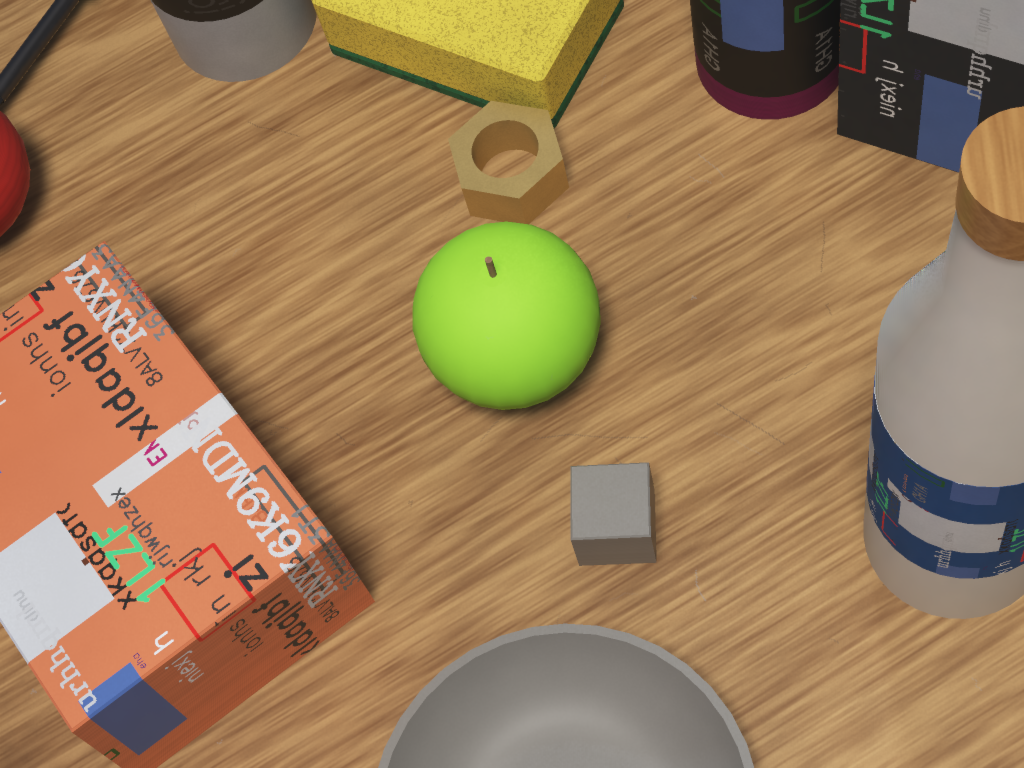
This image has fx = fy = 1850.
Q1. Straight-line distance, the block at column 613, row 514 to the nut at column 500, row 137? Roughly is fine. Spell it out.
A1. seventeen centimetres

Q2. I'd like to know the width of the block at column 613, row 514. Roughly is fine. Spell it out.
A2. three centimetres

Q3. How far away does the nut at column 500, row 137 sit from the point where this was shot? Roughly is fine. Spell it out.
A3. sixty-nine centimetres

